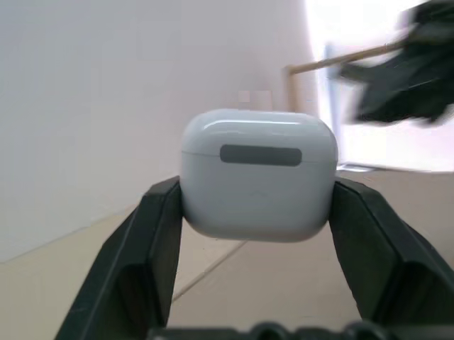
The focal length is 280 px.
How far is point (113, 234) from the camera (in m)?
0.067
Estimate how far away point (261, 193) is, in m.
0.087
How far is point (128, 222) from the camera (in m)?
0.070
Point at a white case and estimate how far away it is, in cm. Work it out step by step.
Location: (259, 169)
Endpoints: (181, 171), (334, 180)
Span in pixels = sqrt((334 - 181)^2 + (180 - 171)^2) = 153 px
Actual span: about 4.7 cm
Distance = focal length * actual span / span in pixels = 280 * 4.7 / 153 = 8.6 cm
